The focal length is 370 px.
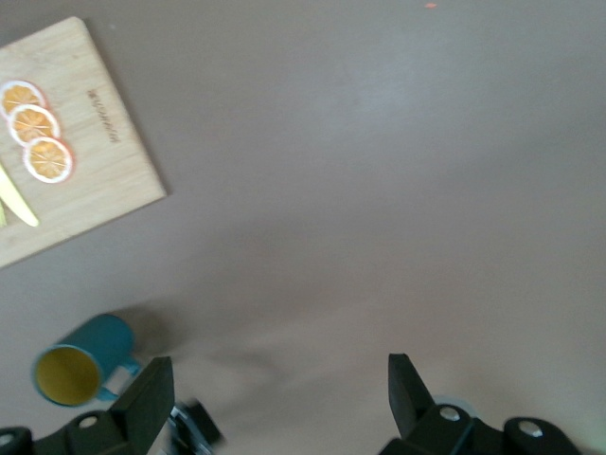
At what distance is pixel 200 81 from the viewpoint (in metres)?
0.47

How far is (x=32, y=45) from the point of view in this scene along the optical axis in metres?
0.44

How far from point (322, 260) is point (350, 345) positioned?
5.35 inches

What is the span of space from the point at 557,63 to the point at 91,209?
2.095 ft

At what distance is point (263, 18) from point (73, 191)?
328mm

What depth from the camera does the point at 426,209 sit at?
1.657 feet

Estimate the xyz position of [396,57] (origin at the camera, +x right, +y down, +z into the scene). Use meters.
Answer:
(0.117, -0.222, 0.471)

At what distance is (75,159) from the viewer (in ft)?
1.51

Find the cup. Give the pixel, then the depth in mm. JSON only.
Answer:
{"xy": [81, 365], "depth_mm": 492}

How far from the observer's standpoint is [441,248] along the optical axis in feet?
1.69

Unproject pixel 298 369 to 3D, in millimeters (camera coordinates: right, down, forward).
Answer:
(-10, 207, 540)

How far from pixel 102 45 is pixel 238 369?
1.546 ft

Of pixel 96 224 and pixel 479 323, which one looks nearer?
pixel 96 224

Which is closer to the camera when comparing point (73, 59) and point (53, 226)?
point (73, 59)

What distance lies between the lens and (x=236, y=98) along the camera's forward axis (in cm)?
47.4

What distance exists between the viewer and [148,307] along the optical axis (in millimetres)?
517

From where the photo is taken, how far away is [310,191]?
1.630 ft

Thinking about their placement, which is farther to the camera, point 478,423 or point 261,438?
point 261,438
